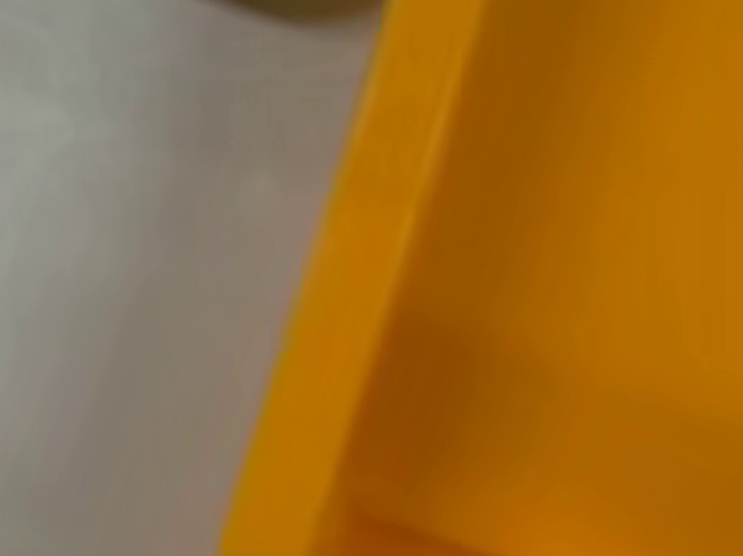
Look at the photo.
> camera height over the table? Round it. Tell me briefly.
The lens's height over the table is 24 cm.
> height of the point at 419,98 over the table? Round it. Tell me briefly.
Measured up from the table, the point at 419,98 is at 6 cm.
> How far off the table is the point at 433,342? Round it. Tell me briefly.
The point at 433,342 is 0 cm above the table.
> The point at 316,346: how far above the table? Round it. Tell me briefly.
The point at 316,346 is 6 cm above the table.
